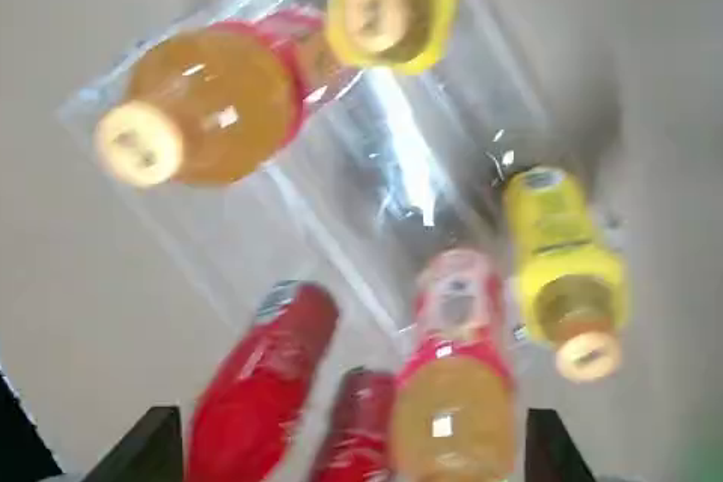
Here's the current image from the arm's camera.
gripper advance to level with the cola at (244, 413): 0.11 metres
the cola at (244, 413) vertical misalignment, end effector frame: 0.05 metres down
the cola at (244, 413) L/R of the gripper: left
